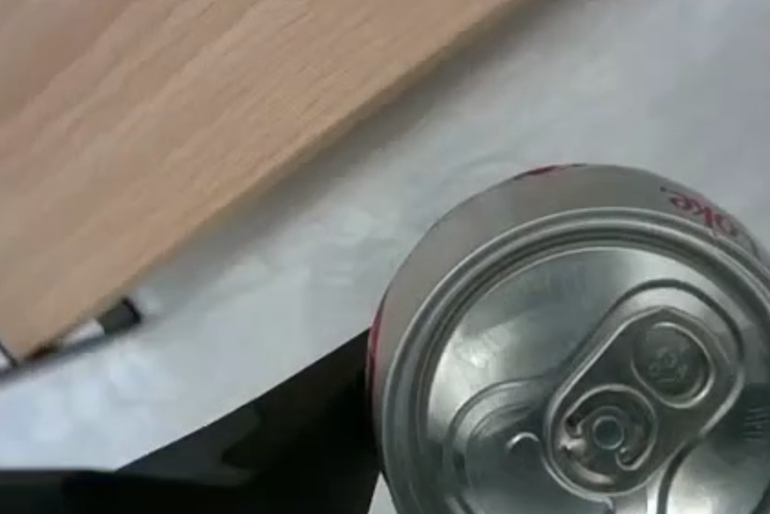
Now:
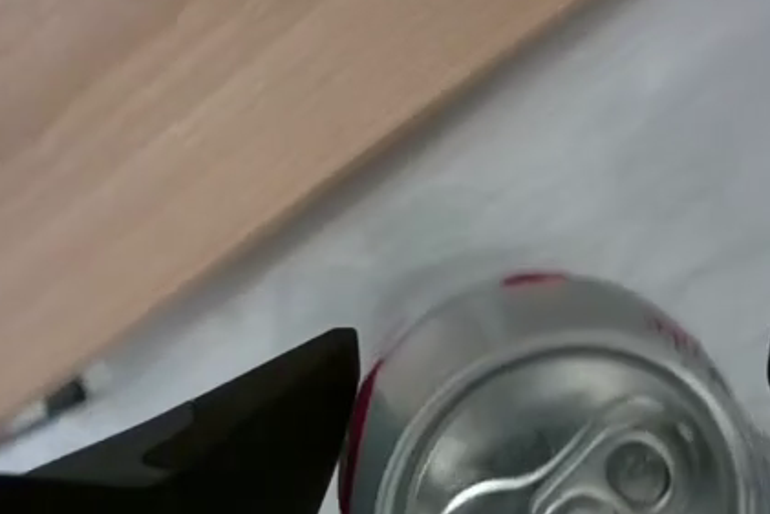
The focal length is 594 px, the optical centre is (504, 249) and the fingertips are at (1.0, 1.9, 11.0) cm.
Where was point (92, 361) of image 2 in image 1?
[137, 288]
